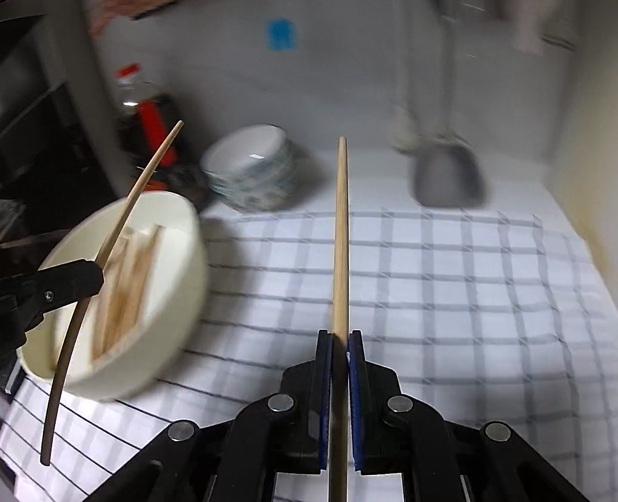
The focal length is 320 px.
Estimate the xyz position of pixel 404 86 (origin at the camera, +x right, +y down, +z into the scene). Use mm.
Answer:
(121, -221, 363)

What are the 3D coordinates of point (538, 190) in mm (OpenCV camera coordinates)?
(359, -102, 396)

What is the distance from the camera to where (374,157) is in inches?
17.94

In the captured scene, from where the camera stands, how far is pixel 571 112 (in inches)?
11.58

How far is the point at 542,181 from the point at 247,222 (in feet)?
1.52

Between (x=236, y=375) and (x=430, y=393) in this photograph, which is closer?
(x=430, y=393)

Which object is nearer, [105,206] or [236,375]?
[236,375]

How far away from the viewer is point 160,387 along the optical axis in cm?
27.1

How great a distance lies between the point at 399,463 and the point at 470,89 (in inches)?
17.41

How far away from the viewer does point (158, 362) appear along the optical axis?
0.27 m

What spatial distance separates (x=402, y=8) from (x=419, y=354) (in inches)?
15.62

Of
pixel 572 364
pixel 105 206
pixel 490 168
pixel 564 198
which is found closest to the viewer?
pixel 572 364

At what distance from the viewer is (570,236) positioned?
29.4 centimetres

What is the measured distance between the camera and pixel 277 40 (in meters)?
0.30

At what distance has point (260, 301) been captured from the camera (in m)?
0.33

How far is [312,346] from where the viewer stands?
28.4 cm

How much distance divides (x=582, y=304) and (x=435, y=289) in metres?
0.18

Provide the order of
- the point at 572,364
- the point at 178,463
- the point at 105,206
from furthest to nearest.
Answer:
1. the point at 105,206
2. the point at 572,364
3. the point at 178,463

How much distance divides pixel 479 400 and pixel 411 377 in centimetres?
6.4

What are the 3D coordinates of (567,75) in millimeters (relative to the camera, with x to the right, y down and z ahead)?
(352, -259, 276)

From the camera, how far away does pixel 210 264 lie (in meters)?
0.39

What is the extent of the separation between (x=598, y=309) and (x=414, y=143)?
0.33 m

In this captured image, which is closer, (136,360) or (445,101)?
(136,360)
